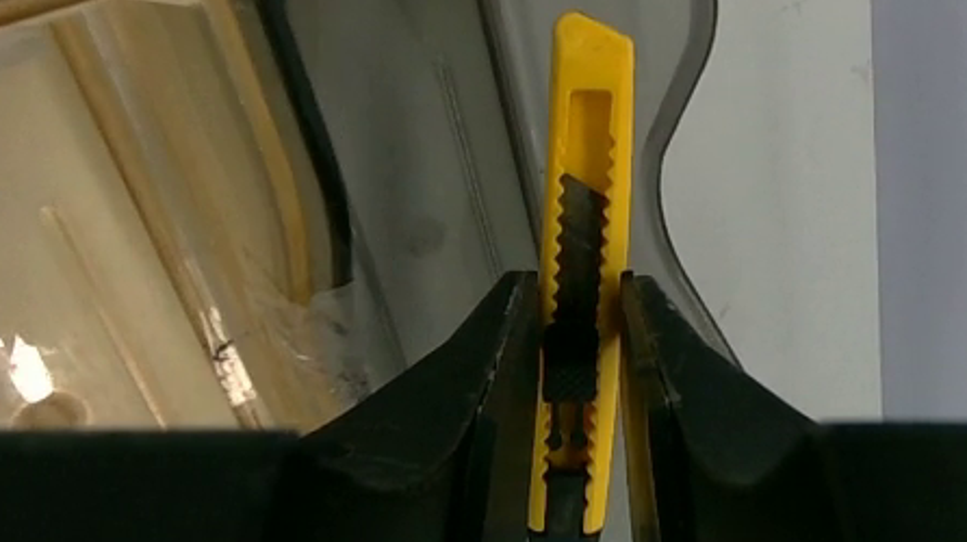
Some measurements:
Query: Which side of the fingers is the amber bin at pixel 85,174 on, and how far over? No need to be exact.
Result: 9 centimetres to the left
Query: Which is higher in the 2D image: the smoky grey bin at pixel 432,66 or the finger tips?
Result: the smoky grey bin at pixel 432,66
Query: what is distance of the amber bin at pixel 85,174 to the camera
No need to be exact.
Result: 15 centimetres
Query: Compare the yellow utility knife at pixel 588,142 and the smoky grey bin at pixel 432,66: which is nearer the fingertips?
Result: the yellow utility knife
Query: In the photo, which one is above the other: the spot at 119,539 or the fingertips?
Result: the fingertips
